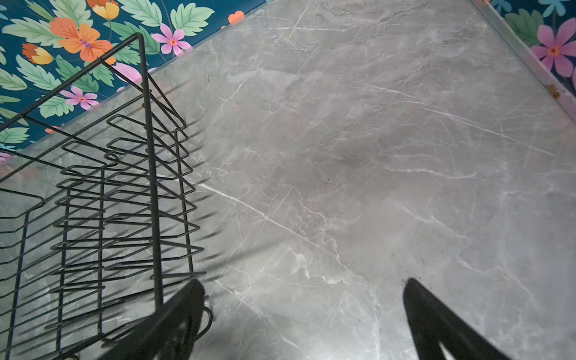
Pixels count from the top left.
[INFO] forward reach from fingertips to the dish rack at pixel <99, 250>: 0.162 metres.
[INFO] the dish rack at pixel <99, 250> lateral side relative to the gripper: Left.
